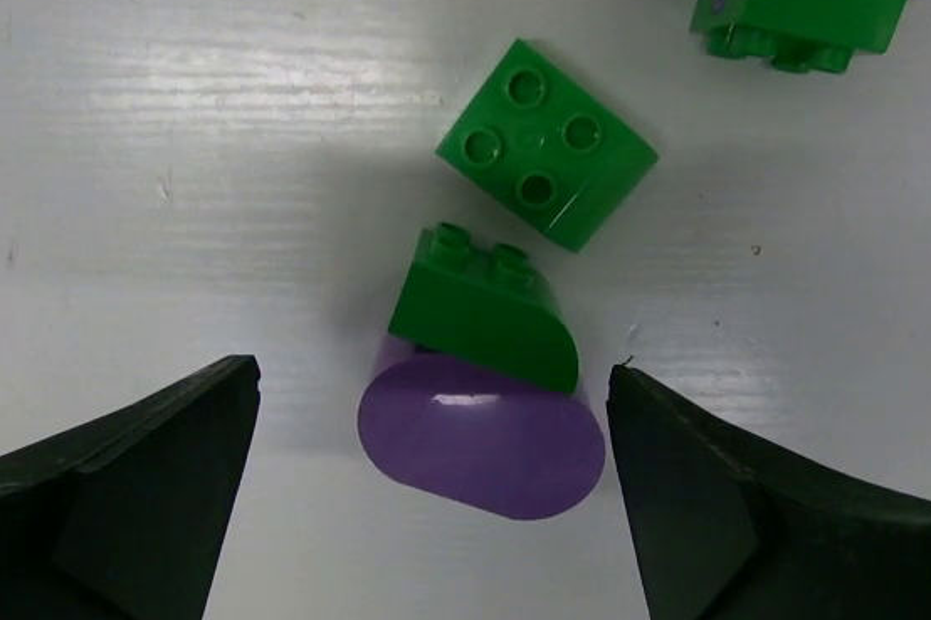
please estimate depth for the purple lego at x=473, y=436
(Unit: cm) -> 16 cm
